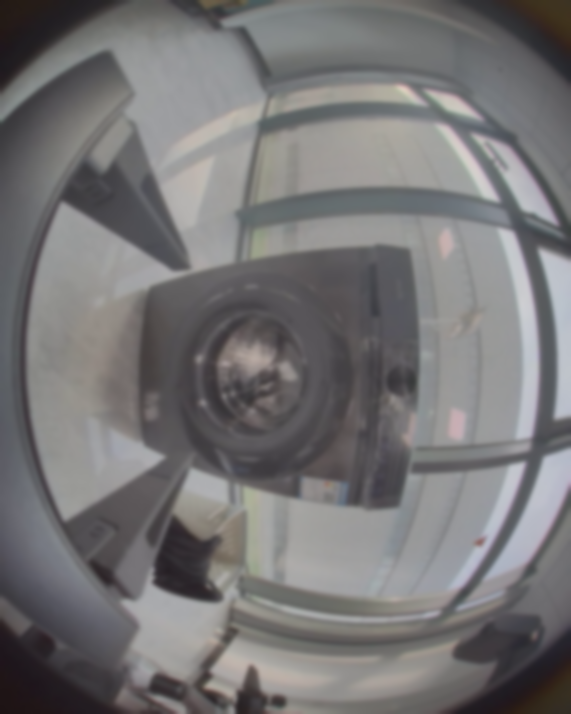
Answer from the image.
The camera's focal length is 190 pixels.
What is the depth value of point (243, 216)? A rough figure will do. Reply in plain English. About 1117 millimetres.
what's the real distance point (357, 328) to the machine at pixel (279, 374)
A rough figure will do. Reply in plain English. I get 194 millimetres.
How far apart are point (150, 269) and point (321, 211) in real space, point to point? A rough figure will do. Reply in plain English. Roughly 1046 millimetres.
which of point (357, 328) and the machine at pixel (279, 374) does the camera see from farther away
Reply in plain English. The machine at pixel (279, 374) is farther.
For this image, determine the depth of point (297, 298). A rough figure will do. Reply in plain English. Depth: 406 millimetres.
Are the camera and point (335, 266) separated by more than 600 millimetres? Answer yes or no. No
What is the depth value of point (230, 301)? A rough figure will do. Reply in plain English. 458 millimetres.
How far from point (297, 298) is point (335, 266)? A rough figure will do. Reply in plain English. Approximately 109 millimetres.
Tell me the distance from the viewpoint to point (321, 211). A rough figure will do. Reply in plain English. About 1047 millimetres.
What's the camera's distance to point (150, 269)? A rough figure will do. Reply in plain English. It's 600 millimetres away.
